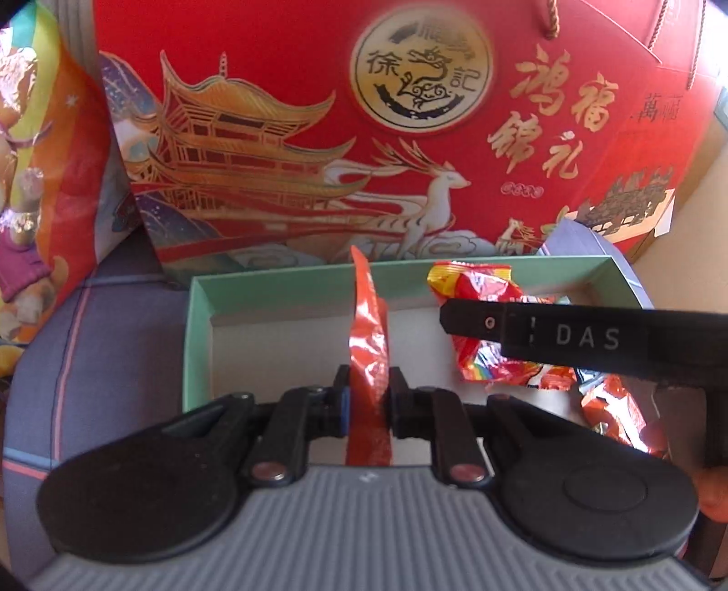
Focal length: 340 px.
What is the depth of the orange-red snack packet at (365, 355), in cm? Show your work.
Actual size ≈ 1.5 cm
Endpoints: (350, 355), (388, 356)
Apparent size = sqrt((388 - 350)^2 + (356 - 355)^2) = 38 px
Depth = focal length * actual size / apparent size = 340 * 1.5 / 38 = 13.4 cm
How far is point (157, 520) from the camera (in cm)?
3.9
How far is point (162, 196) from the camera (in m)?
0.169
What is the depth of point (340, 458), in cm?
19.2
